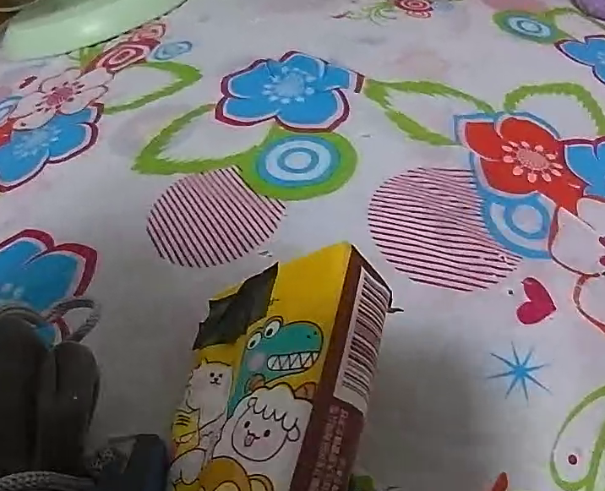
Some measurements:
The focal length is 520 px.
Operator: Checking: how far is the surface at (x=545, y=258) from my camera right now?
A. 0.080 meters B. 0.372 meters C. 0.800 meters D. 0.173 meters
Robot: D.
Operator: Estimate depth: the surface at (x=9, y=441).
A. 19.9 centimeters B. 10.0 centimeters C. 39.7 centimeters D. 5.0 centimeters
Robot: B.
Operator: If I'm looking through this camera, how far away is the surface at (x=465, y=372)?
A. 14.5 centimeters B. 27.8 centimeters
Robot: A.
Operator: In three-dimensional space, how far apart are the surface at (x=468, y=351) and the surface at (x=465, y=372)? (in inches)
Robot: 0.3 inches
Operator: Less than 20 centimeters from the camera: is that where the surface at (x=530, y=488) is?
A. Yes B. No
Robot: A.
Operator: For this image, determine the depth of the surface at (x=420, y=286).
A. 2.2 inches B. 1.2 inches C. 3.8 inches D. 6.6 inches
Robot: D.
